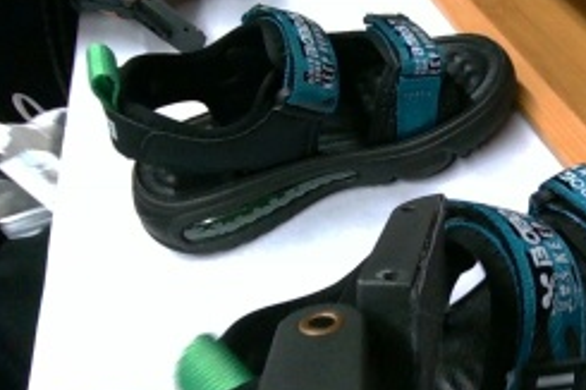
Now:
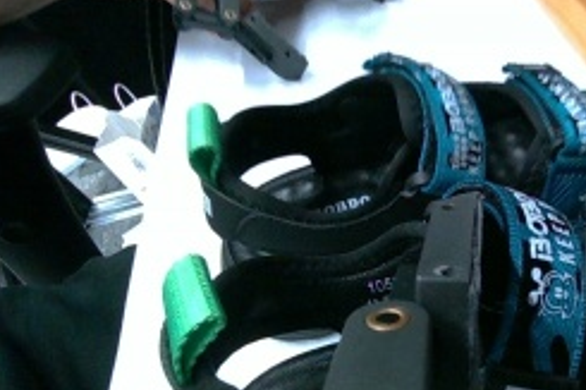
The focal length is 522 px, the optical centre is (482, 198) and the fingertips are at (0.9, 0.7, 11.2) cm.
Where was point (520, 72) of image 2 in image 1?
[375, 20]
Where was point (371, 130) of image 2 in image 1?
[256, 75]
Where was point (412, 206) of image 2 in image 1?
[283, 117]
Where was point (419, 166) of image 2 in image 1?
[284, 85]
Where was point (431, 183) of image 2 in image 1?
[293, 94]
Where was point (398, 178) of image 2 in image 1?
[268, 96]
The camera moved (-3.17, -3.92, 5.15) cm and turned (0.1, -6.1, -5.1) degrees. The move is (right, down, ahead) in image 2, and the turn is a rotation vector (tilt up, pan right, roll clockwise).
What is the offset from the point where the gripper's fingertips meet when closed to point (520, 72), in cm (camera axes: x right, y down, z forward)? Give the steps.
In image 1: (375, 20)
Lens distortion: small
With the camera's turn undone = (375, 20) rotated by (-0.1, 6.1, 5.1) degrees = (448, 17)
Shift in x = 448 - 520 = -72 px
Pixels from centre = 448 - 482 = -34 px
Depth = (focal length * move right - pixels from centre * move ahead) / shift = (522 * (-3.17) - (-34) * 5.15) / (-72) = (-1654.74 - (-175.1)) / (-72) = -1479.64 / (-72) = 20.6 cm
Right of the camera = (x - centre x) * depth / focal length = (520 - 482) * 20.6 / 522 = 1.5 cm
Down from the camera = (y - centre y) * depth / focal length = (72 - 198) * 20.6 / 522 = -5.0 cm
Offset = (right, down, depth) - fingertips = (1.5, -5.0, 20.6) - (0.9, 0.7, 11.2) = (0.6, -5.7, 9.4) cm
Between the fingers? no
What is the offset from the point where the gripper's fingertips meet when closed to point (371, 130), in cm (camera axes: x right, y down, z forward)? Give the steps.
In image 1: (256, 75)
Lens distortion: small
With the camera's turn undone = (256, 75) rotated by (-0.1, 6.1, 5.1) degrees = (330, 64)
Shift in y = 64 - 130 = -66 px
Pixels from centre = 64 - 198 = -134 px
Depth = (focal length * move down - pixels from centre * move ahead) / shift = (522 * (-3.92) - (-134) * 5.15) / (-66) = (-2046.24 - (-690.1)) / (-66) = -1356.14 / (-66) = 20.5 cm
Right of the camera = (x - centre x) * depth / focal length = (371 - 482) * 20.5 / 522 = -4.4 cm
Down from the camera = (y - centre y) * depth / focal length = (130 - 198) * 20.5 / 522 = -2.7 cm
Offset = (right, down, depth) - fingertips = (-4.4, -2.7, 20.5) - (0.9, 0.7, 11.2) = (-5.3, -3.4, 9.3) cm
Between the fingers? no
